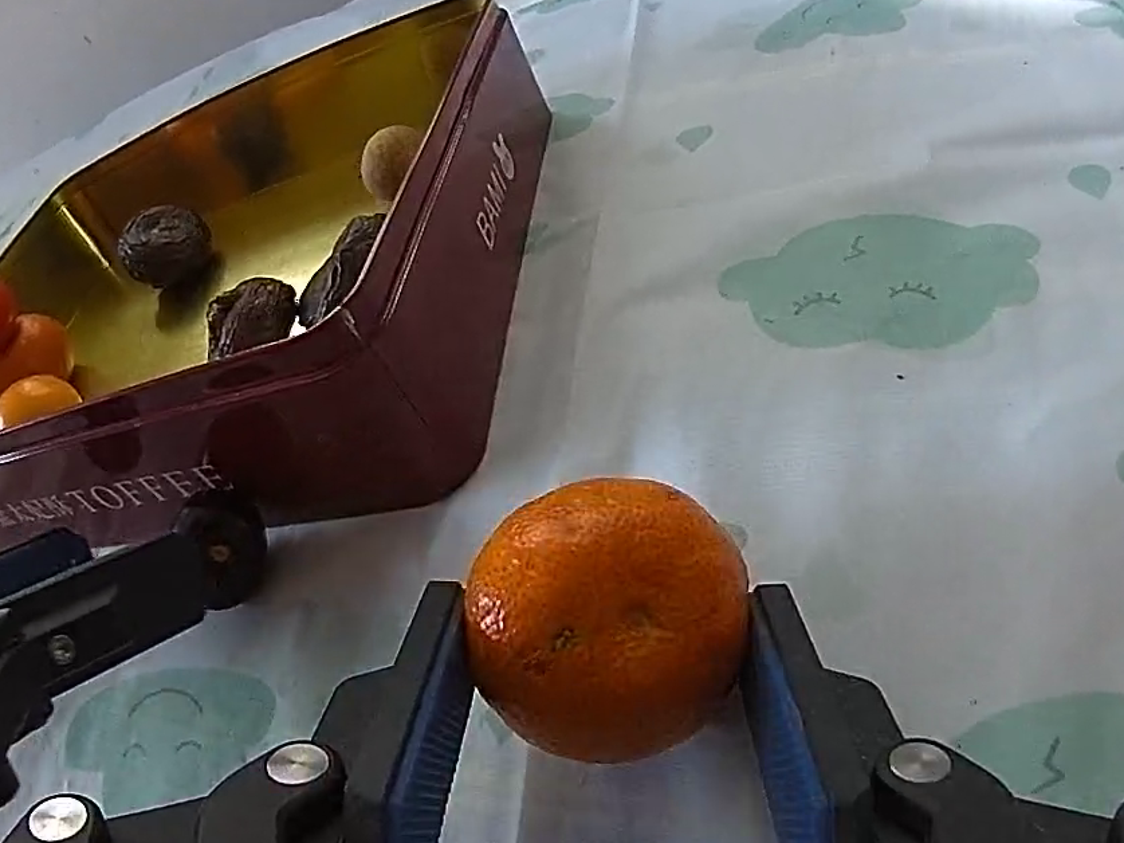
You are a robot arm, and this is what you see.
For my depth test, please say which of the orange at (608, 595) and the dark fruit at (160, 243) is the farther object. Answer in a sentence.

Out of the orange at (608, 595) and the dark fruit at (160, 243), the one further from the camera is the dark fruit.

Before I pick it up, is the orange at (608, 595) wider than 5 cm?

No.

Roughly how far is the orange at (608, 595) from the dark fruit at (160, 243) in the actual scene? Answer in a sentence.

The orange at (608, 595) and the dark fruit at (160, 243) are 26.2 cm apart.

